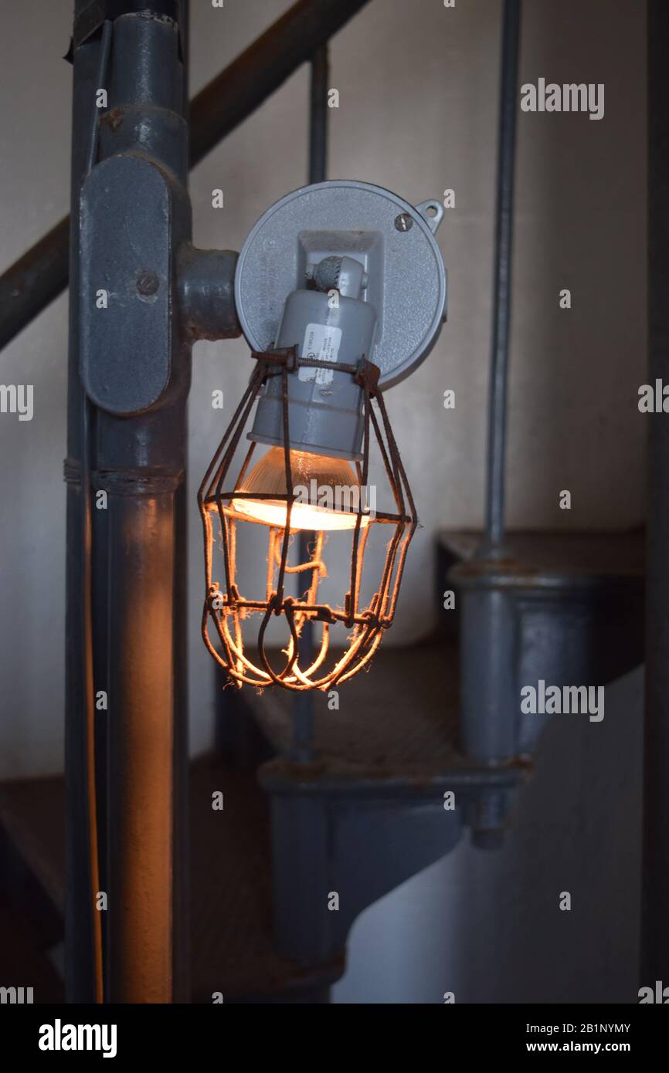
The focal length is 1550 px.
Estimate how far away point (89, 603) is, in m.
1.060
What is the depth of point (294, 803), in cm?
135.3
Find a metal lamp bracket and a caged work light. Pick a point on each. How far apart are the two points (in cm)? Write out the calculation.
Metal lamp bracket: at (362, 241), depth ~ 92.2 cm
Caged work light: at (319, 431), depth ~ 88.1 cm
Offset in the image plane ~ 11.9 cm
Depth offset = 92.2 - 88.1 = 4.1 cm
Straight-line distance = sqrt(offset in the image plane**2 + depth offset**2) = sqrt(11.9**2 + 4.1**2) = 12.6 cm
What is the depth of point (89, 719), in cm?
106.0
